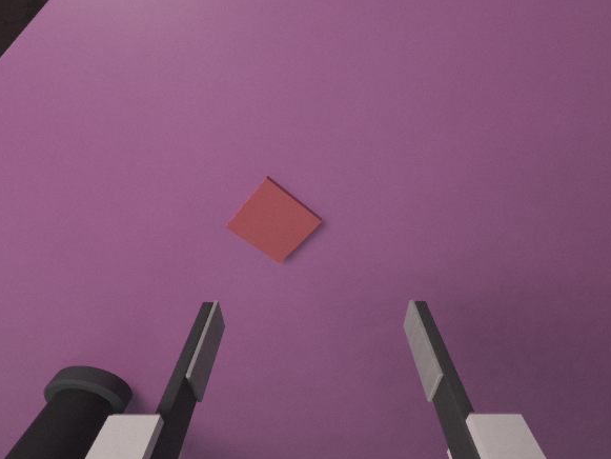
Question: What's farther from the viewpoint: the tile located at (273, 220) or the point at (222, 93)?
Answer: I think the tile located at (273, 220).

Question: Tell me the distance between the camera and the point at (255, 166). Round it.
Answer: I'd say 0.21 m.

Question: How far from the camera would you say the point at (313, 191) is? Round it.
Answer: Somewhere near 0.22 m.

Question: Are the camera and the point at (590, 215) more than 0.5 m apart?
Answer: No

Question: Is the gap between the camera and the point at (352, 360) smaller than 0.2 m?
Answer: No

